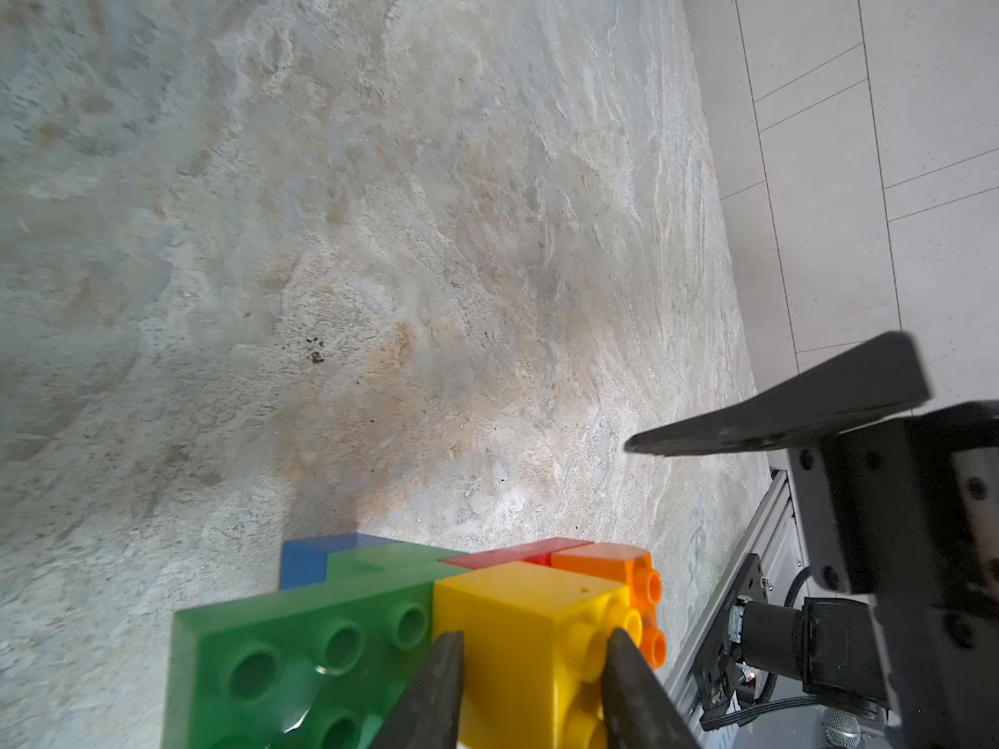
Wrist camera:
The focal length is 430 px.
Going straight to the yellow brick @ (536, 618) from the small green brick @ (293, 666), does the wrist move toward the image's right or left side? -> Right
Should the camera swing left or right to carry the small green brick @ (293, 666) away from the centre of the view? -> Right
